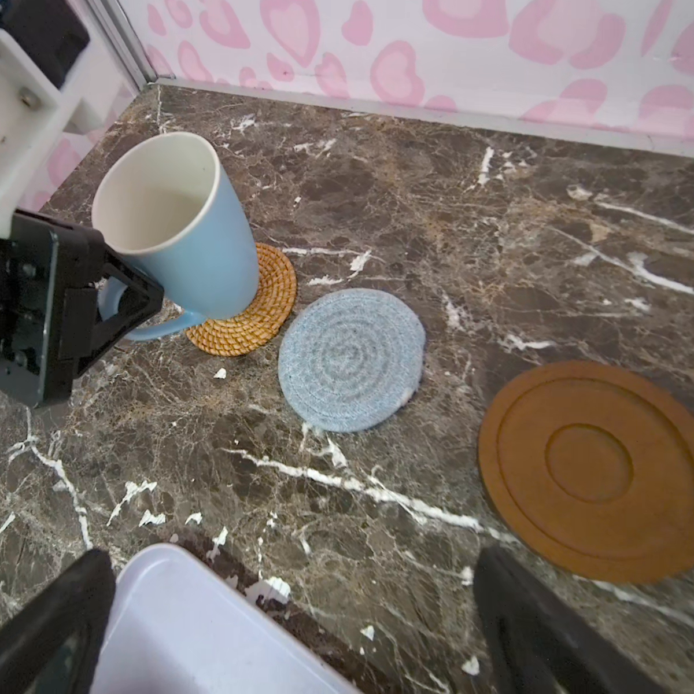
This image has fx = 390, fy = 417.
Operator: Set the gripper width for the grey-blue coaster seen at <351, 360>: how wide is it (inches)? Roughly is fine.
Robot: about 4 inches
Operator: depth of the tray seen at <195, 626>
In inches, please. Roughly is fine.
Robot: about 9 inches
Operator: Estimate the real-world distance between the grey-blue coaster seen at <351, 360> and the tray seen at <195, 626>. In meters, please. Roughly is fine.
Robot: about 0.19 meters
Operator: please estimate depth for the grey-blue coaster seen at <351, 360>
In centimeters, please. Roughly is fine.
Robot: about 28 centimeters
